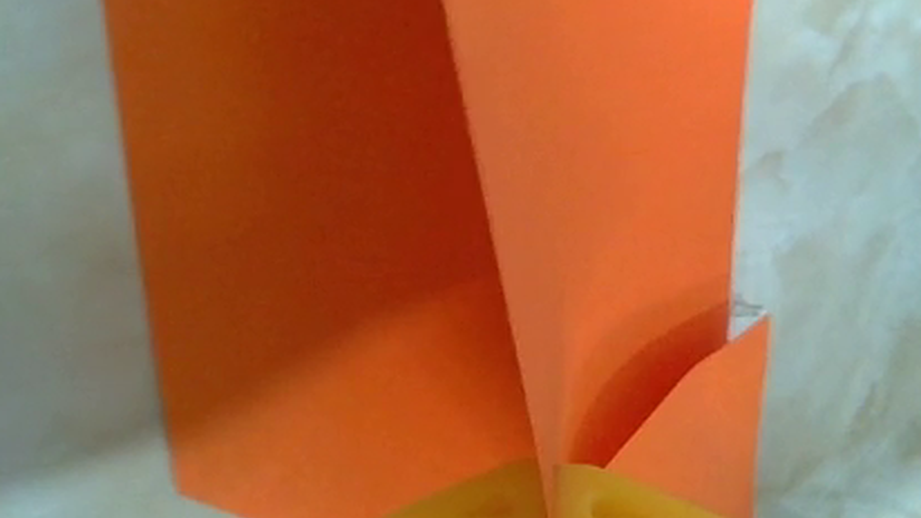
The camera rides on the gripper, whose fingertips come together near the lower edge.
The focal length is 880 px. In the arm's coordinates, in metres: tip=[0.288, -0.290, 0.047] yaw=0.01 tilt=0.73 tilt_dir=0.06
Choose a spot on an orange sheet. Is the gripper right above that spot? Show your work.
Orange sheet: pixel (345, 358)
Where the gripper would land: (402, 380)
Error right in the image ≈ -0.007 m
Error up in the image ≈ 0.006 m
Image right, in the arm's axes = (cos(yaw), sin(yaw)) = (cos(0.01), sin(0.01)) = (1.000, 0.010)
Image up, in the arm's axes = (-sin(yaw), cos(yaw)) = (-0.010, 1.000)
Move = error right × image right + error up × image up = -0.007 × (1.000, 0.010) + 0.006 × (-0.010, 1.000) = (-0.007, 0.006) m
New position = tip + move = (0.288, -0.290) + (-0.007, 0.006) = (0.281, -0.284) m
Length of the move = √((-0.007)² + 0.006²) = 0.009 m
Lined up (within 0.02 m)? 0.009 < 0.02, so yes
